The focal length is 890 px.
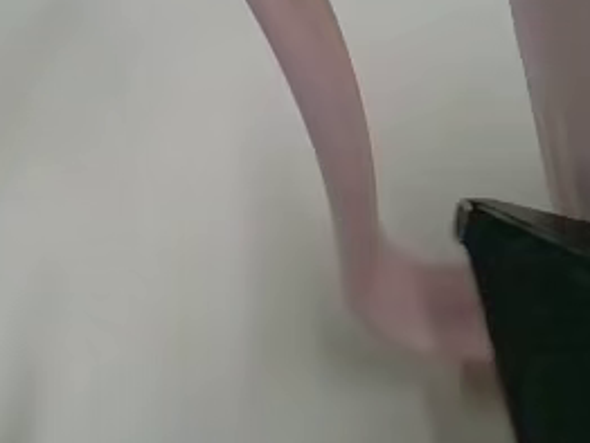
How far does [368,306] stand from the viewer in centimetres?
13.3

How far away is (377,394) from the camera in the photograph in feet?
0.501

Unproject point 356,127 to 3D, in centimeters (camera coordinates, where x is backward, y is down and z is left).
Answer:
(-11.5, -1.2, -0.8)

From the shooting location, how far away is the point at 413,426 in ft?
0.478

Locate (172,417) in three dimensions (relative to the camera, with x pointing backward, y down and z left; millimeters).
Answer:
(-161, 36, 22)

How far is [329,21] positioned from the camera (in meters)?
0.109

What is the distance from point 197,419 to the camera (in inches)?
6.27

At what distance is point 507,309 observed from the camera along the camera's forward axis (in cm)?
9.6

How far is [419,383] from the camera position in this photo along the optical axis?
15.1 cm

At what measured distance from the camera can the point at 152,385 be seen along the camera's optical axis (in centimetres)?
16.8

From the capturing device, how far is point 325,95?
112mm
